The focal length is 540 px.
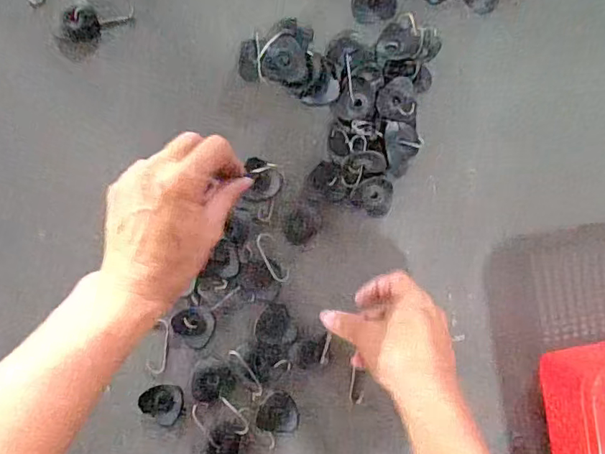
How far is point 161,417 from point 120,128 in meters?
0.24

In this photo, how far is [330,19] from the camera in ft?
1.47

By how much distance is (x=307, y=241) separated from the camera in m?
0.45

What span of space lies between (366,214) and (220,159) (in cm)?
15.6

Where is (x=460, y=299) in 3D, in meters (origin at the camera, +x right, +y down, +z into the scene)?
(0.136, 0.062, 0.465)

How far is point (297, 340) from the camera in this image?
0.45 meters

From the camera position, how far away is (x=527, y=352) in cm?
47.5

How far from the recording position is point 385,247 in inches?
17.88

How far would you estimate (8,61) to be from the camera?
1.415 feet

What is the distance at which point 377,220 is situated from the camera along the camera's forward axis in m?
0.45

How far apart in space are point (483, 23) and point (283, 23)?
17.3cm

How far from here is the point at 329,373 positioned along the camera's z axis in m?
0.45

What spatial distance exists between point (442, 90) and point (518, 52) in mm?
80

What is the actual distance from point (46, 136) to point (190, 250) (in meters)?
0.20

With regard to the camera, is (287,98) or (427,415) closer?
(427,415)

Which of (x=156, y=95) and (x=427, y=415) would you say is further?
(x=156, y=95)

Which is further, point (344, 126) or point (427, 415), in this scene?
point (344, 126)

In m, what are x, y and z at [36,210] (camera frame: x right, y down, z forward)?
(-0.214, -0.014, 0.433)

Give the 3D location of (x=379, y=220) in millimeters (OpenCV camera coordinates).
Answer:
(65, -6, 453)

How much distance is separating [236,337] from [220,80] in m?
0.21

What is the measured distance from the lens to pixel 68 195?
17.09 inches
